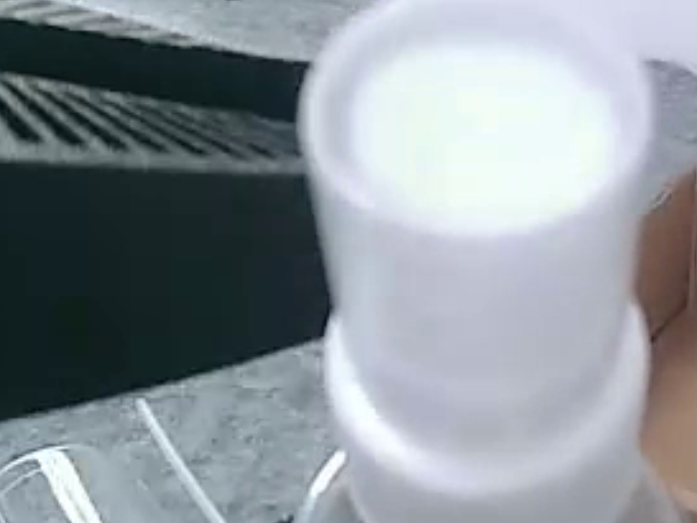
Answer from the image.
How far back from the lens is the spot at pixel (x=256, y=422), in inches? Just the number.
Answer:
13.8
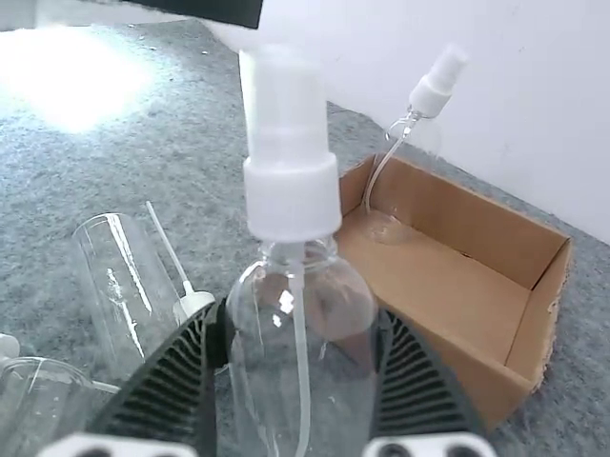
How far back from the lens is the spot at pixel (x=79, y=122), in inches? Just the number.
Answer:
16.3
